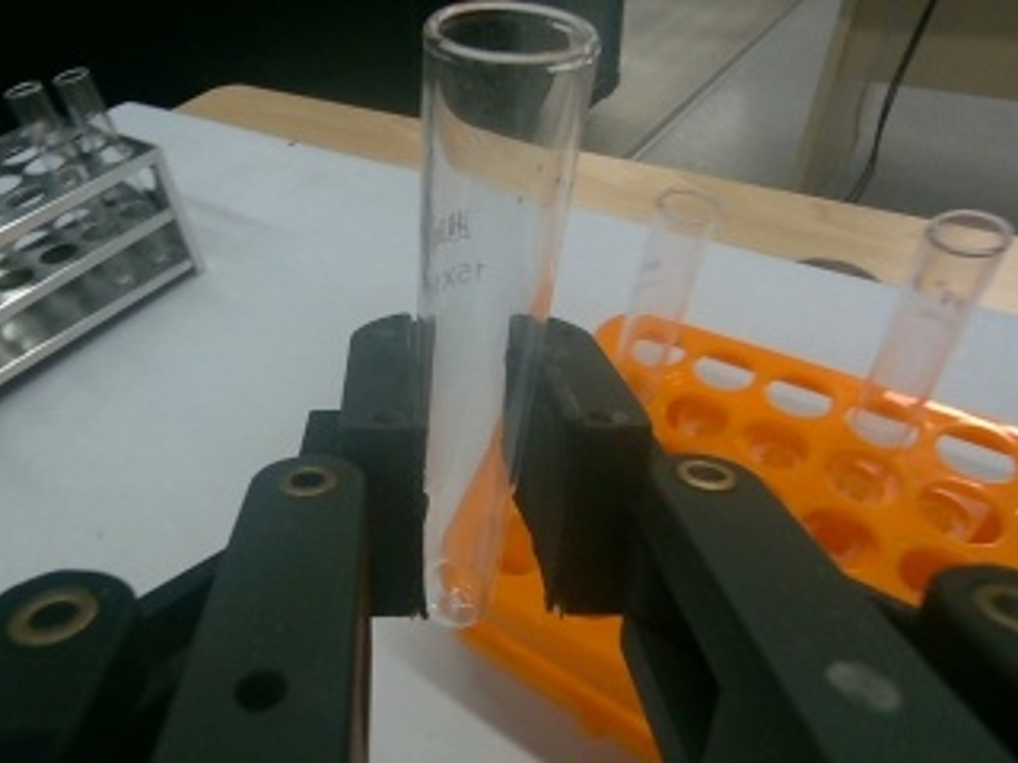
**Question:** Sweeping sideways from the photo's centre, which direction gets you to the test tube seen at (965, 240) before you hit the edge, left or right?
(a) right
(b) left
**Answer:** a

**Question:** Rotate the picture 90 degrees anticlockwise: which edge, top or bottom, is the test tube now closer to?
(a) bottom
(b) top
**Answer:** b

